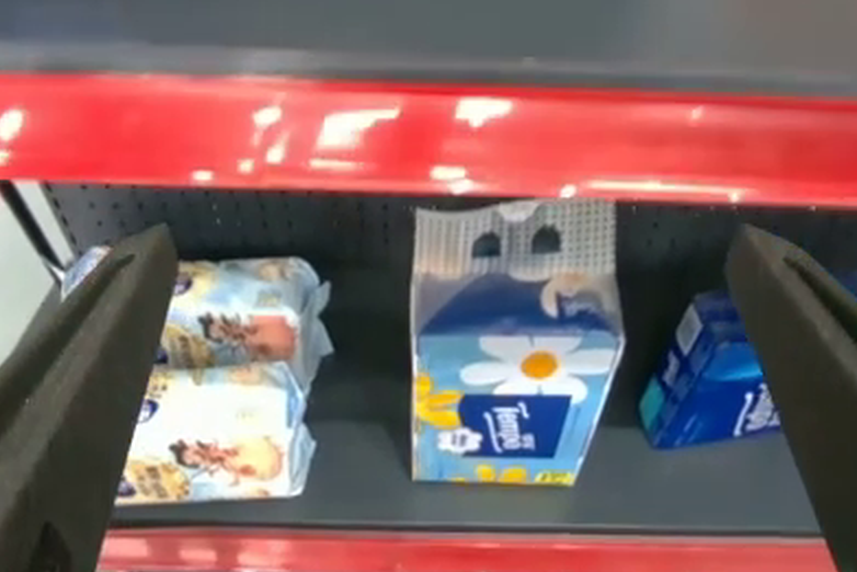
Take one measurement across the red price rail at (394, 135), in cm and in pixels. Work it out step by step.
Physical span ≈ 3.7 cm
Edges: (392, 191), (396, 86)
Span in the image = √((396 − 392)² + (191 − 86)²) = 105 px
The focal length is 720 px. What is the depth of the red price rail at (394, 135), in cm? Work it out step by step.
Depth = focal length × physical span / span in the image = 720 × 3.7 / 105 = 25.4 cm
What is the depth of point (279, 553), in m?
0.58
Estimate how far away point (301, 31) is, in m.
0.28
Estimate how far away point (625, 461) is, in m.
0.62
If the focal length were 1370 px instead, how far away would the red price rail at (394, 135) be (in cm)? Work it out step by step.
Depth = focal length × physical span / span in the image = 1370 × 3.7 / 105 = 48.3 cm
